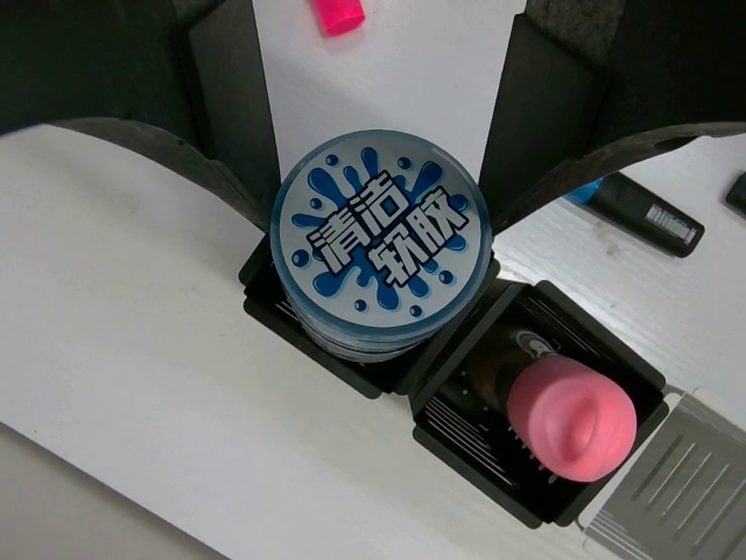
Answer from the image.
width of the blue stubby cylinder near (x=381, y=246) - 2.4 inches
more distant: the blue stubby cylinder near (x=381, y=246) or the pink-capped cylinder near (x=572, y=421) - the pink-capped cylinder
